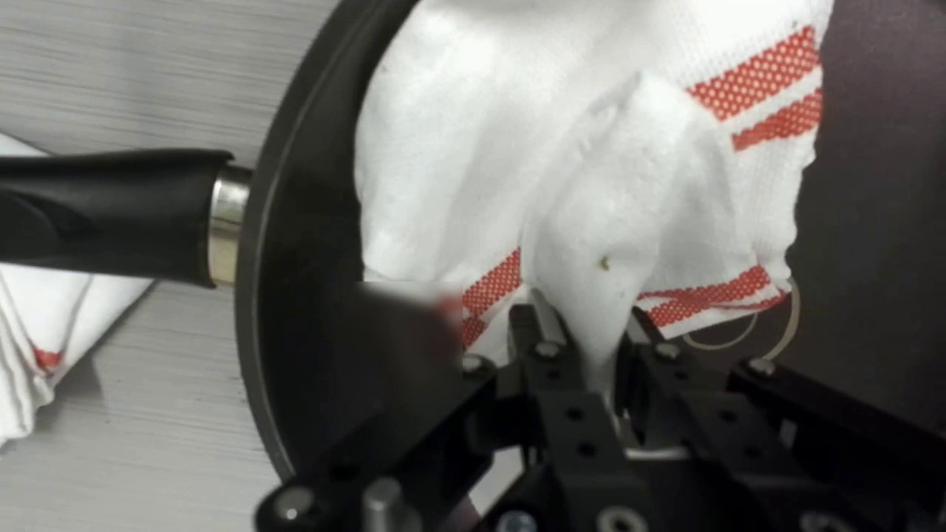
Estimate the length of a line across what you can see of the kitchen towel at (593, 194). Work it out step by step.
Real span ≈ 12.2 cm
Opposite edges: (358, 194), (797, 194)
Span in pixels = 797 - 358 = 439 px
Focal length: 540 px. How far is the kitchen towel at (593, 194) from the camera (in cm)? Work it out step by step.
Depth = focal length × real span / span in pixels = 540 × 12.2 / 439 = 15.0 cm
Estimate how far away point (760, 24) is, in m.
0.128
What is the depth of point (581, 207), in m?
0.136
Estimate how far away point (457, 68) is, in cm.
13.9
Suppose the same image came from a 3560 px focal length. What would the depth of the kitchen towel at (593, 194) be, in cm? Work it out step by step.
Depth = focal length × real span / span in pixels = 3560 × 12.2 / 439 = 98.9 cm
